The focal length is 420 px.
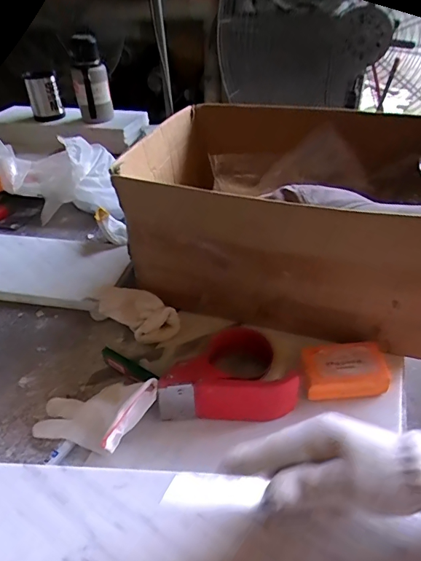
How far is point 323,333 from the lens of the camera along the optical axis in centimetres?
54.7

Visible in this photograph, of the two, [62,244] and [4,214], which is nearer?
[62,244]

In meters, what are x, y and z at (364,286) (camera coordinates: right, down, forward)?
(0.173, 0.007, 0.467)

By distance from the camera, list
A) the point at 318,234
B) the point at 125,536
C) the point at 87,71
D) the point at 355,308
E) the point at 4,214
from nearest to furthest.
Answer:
the point at 125,536
the point at 318,234
the point at 355,308
the point at 4,214
the point at 87,71

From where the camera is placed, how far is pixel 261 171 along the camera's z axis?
2.503 feet

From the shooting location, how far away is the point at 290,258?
1.558 ft

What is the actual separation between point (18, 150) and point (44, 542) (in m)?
1.20

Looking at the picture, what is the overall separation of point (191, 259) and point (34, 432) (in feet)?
0.90

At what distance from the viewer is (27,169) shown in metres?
0.93

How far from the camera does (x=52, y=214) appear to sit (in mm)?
884

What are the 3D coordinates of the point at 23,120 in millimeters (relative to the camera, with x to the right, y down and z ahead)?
(-544, -465, 1209)

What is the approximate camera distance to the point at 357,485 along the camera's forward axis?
27.1 centimetres

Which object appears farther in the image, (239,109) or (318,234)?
(239,109)

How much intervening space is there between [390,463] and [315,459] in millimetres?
49

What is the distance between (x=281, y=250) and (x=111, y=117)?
2.988ft

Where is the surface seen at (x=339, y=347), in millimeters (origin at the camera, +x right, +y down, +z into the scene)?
(156, 81, 501)

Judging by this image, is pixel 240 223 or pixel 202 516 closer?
pixel 202 516

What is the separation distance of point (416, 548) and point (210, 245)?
350 millimetres

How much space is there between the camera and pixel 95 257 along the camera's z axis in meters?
0.72

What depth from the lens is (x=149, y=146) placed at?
611 mm

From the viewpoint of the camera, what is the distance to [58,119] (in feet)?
4.11

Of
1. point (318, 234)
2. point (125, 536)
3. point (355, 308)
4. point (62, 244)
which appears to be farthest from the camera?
point (62, 244)

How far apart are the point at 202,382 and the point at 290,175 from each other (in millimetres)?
437
